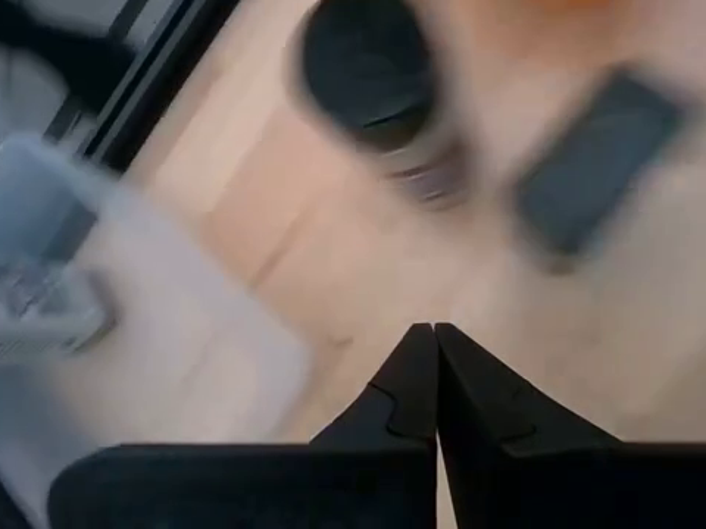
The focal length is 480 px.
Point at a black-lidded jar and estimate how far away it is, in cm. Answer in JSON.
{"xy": [377, 88], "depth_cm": 12.8}
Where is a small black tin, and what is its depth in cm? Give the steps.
Pixel: (599, 140)
Edge pixels: (536, 237), (652, 88)
Span in pixels = sqrt((652 - 536)**2 + (237 - 88)**2) = 189 px
Physical span ~ 5.3 cm
Distance = focal length * physical span / span in pixels = 480 * 5.3 / 189 = 13.5 cm
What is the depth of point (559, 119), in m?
0.221
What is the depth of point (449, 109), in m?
0.151
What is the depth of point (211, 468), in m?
0.035
